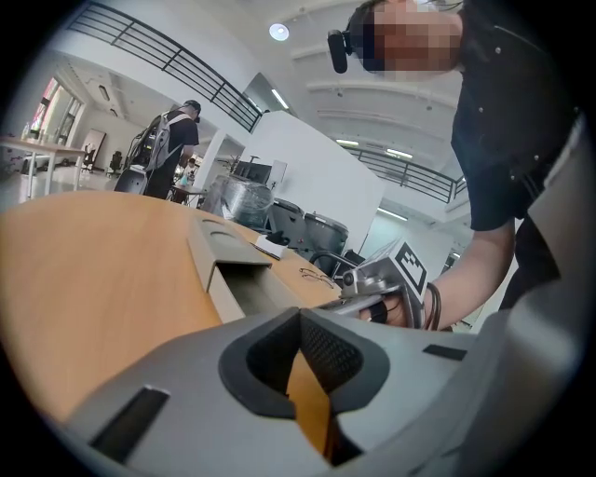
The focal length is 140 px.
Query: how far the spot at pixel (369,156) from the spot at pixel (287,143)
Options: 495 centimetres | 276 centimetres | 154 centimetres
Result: 276 centimetres
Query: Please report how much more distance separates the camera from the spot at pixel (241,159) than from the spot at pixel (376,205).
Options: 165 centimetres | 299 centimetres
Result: 165 centimetres
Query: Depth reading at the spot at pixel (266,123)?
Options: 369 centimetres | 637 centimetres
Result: 369 centimetres
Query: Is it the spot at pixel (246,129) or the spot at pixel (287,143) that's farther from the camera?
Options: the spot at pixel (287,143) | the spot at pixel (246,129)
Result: the spot at pixel (246,129)
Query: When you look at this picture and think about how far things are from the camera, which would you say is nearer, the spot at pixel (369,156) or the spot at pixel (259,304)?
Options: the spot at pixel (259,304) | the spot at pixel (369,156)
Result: the spot at pixel (259,304)
